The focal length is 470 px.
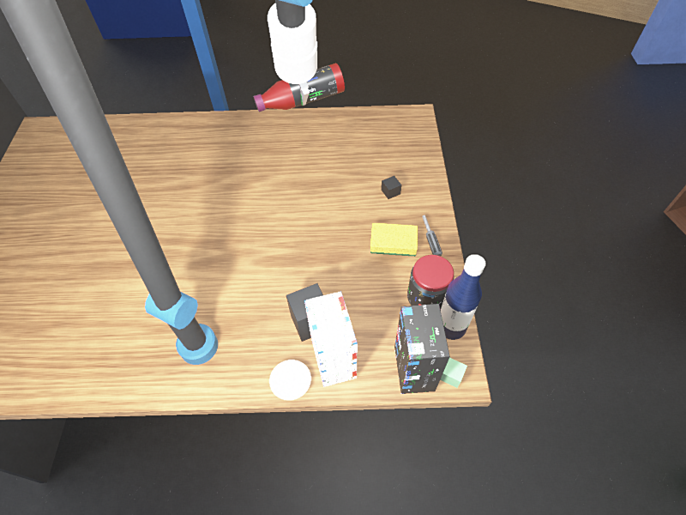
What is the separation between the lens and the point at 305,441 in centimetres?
144.5

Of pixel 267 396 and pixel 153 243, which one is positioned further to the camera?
pixel 267 396

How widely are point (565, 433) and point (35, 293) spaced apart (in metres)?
1.48

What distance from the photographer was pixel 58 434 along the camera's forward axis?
1.46 metres

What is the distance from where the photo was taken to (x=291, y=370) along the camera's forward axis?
902 millimetres

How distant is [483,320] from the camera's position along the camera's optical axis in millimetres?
1660

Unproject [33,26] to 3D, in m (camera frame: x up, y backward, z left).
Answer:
(0.201, -0.412, 0.270)

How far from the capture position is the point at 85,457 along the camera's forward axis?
1434mm

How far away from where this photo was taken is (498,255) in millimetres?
1813

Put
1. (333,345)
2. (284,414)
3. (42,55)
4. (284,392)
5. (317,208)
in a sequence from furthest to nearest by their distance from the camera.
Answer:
(284,414)
(317,208)
(284,392)
(333,345)
(42,55)

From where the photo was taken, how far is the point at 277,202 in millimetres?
1146

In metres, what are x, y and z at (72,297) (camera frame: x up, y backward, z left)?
(-0.085, -1.009, 0.577)

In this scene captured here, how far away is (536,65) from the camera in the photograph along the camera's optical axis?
2478 mm

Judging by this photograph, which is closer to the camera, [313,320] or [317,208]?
[313,320]

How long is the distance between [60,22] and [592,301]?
1747mm

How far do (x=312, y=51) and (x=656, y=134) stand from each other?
205.6cm

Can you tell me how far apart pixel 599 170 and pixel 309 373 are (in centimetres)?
176.0

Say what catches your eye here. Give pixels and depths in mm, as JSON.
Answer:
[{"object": "bottle", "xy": [291, 93], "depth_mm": 879}, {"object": "sponge", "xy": [394, 239], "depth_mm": 1039}, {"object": "box", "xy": [420, 348], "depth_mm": 747}]
